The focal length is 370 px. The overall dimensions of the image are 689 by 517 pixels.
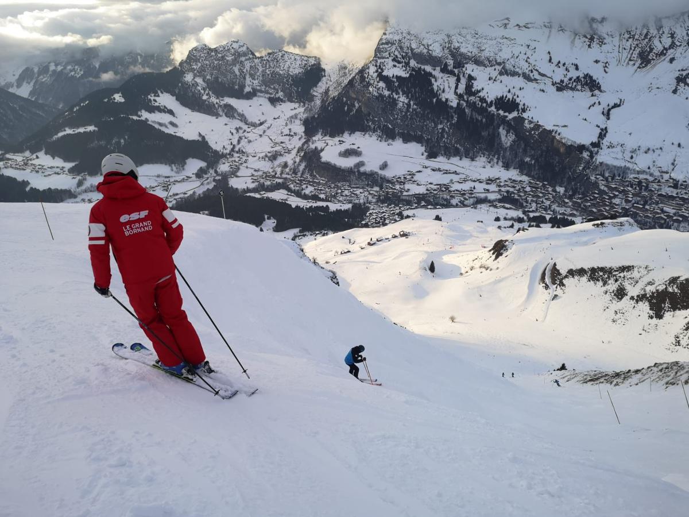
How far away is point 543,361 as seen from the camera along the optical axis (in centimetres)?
2536

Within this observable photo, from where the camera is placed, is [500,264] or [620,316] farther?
[500,264]

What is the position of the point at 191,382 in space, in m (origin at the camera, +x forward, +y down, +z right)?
(5.20, 1.76, -2.16)

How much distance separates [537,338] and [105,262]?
3634 cm

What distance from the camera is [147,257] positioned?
474cm

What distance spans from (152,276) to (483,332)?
111 feet

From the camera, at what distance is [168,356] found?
202 inches

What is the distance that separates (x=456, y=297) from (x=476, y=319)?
7.13 metres

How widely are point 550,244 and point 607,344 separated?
20558 millimetres

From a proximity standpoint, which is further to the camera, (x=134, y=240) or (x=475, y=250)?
(x=475, y=250)

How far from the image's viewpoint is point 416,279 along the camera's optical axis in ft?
186

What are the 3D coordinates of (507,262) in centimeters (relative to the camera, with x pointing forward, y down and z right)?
(5044, 59, 2230)

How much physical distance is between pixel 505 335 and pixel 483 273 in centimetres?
1920

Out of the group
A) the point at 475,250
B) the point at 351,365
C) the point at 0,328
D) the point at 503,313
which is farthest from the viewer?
the point at 475,250

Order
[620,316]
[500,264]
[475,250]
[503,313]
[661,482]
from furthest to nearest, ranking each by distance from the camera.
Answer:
[475,250] → [500,264] → [503,313] → [620,316] → [661,482]

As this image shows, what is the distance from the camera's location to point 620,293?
1422 inches

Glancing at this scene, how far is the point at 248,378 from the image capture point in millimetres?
5797

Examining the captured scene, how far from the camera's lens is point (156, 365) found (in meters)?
5.33

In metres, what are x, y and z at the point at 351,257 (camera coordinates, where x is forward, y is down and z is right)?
(75.56, -0.18, 1.47)

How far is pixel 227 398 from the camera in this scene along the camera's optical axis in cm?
498

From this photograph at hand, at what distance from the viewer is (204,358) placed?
5.44 meters

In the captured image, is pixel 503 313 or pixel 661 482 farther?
pixel 503 313

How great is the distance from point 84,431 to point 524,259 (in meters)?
52.1
